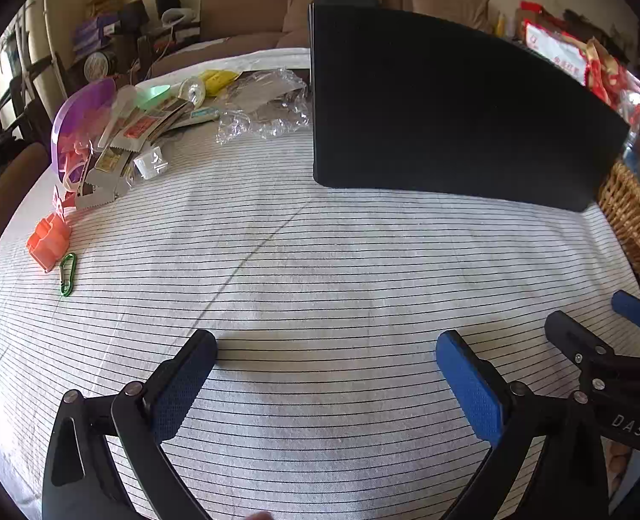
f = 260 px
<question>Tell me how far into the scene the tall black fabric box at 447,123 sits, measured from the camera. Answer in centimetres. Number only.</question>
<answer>13.1</answer>
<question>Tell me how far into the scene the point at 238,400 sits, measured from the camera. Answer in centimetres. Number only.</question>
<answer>9.8</answer>
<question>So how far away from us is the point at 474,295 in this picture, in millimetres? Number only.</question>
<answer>123</answer>
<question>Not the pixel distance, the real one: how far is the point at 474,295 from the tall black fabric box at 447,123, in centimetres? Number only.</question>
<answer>10.4</answer>
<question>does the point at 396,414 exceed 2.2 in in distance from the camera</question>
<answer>Yes.</answer>
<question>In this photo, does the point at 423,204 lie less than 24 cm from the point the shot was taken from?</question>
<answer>Yes.</answer>
